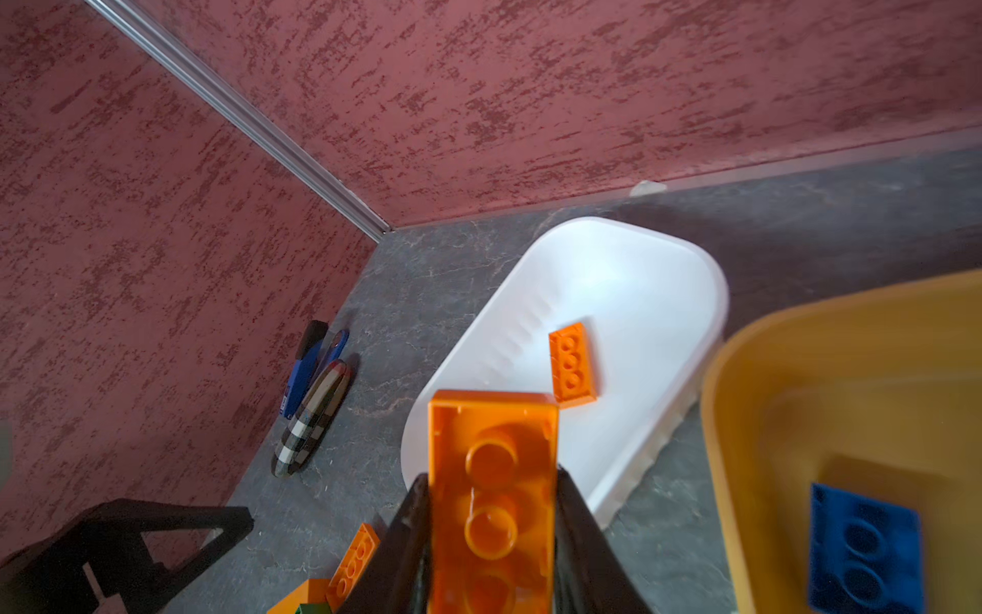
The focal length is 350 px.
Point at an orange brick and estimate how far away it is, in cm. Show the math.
Location: (492, 431)
Edges: (431, 502), (554, 502)
Size in pixels = 554 - 431 = 123 px
Actual size ~ 2.9 cm
Distance = focal length * actual size / size in pixels = 350 * 2.9 / 123 = 8.3 cm
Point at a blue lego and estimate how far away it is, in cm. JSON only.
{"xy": [867, 576], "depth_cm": 14.1}
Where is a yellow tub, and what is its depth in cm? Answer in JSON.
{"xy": [844, 387], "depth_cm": 18.2}
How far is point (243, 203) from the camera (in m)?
0.610
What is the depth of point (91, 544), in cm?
19.0
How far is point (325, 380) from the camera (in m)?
0.493
